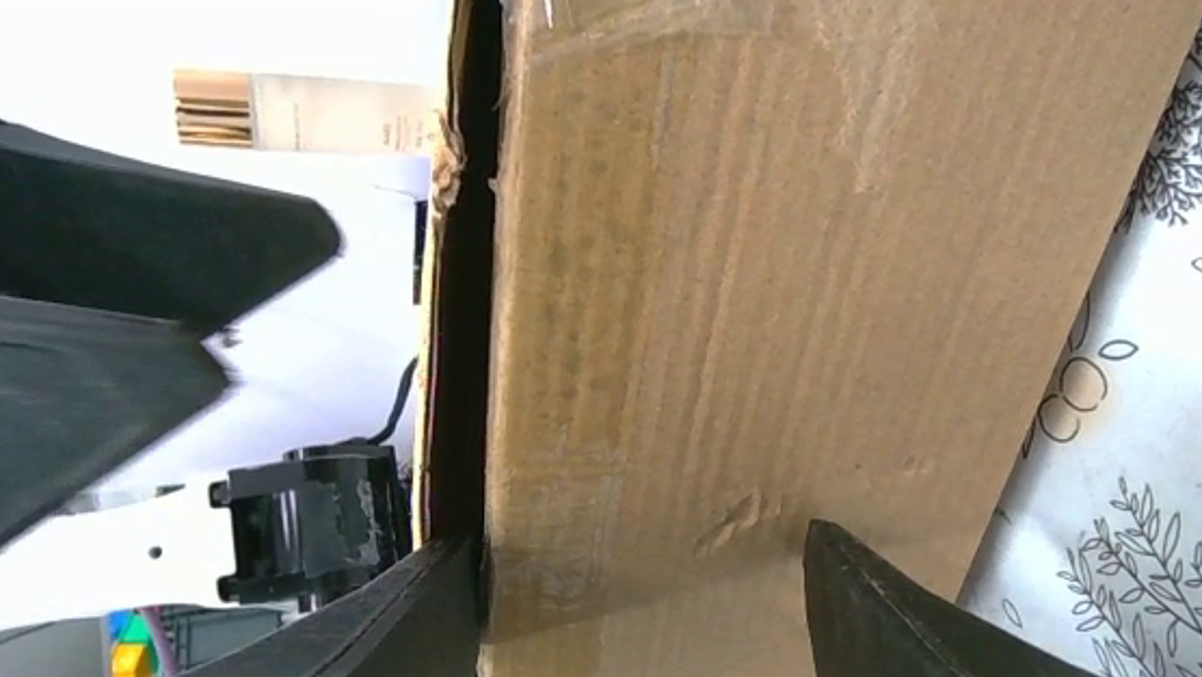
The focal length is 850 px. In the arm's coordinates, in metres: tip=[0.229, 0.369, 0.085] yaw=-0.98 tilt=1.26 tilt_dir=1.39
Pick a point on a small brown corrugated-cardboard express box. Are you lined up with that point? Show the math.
Small brown corrugated-cardboard express box: at (824, 141)
Spot straight below the gripper: (955, 503)
Gap right in the picture ≈ 0.037 m, ignoring height (the point only appears left of the landing spot because of the viewpoint)
Gap up in the picture ≈ 0.062 m
Picture right, in the arm's axes = (cos(yaw), sin(yaw)) = (cos(-0.98), sin(-0.98)) = (0.557, -0.830)
Picture up, in the arm's axes = (-sin(yaw), cos(yaw)) = (0.830, 0.557)
Move = gap right * picture right + gap up * picture up = 0.037 * (0.557, -0.830) + 0.062 * (0.830, 0.557) = (0.072, 0.004) m
New position = tip + move = (0.229, 0.369) + (0.072, 0.004) = (0.301, 0.373) m
Distance to move = sqrt(0.072^2 + 0.004^2) = 0.072 m
Lined up (within 0.02 m)? 0.072 >= 0.02, so no
